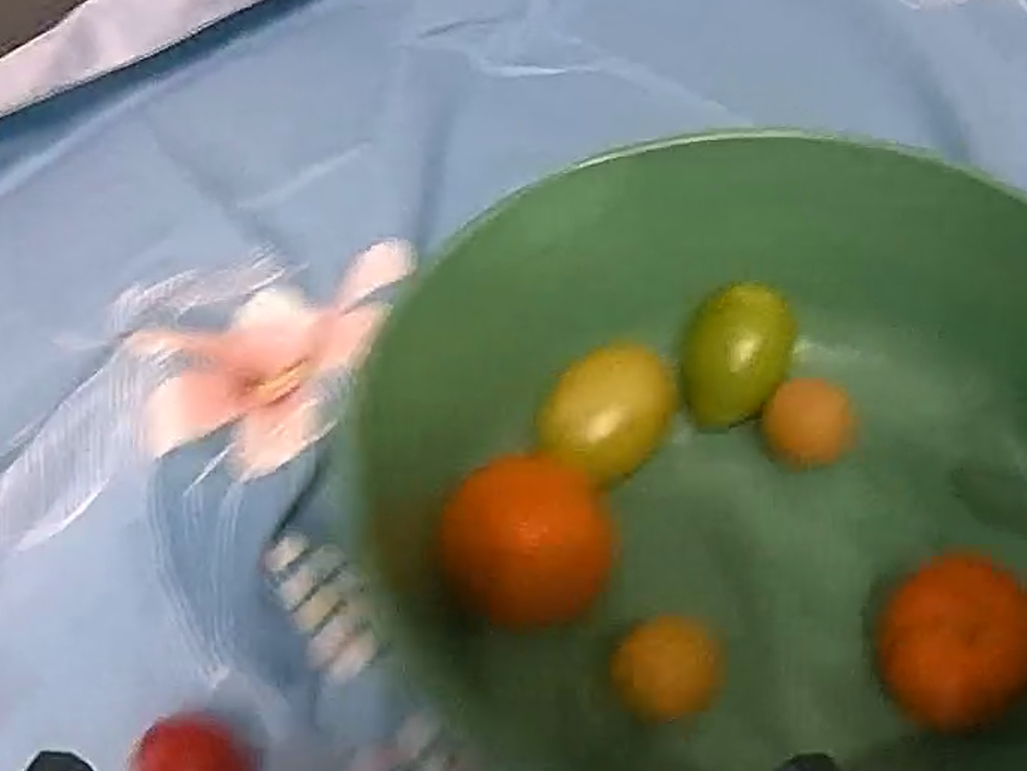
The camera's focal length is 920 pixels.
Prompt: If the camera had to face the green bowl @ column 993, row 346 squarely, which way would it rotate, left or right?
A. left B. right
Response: B.

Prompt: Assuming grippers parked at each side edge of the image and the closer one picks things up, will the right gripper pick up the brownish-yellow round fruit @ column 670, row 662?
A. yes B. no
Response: A.

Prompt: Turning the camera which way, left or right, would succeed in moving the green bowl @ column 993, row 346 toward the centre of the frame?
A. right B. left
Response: A.

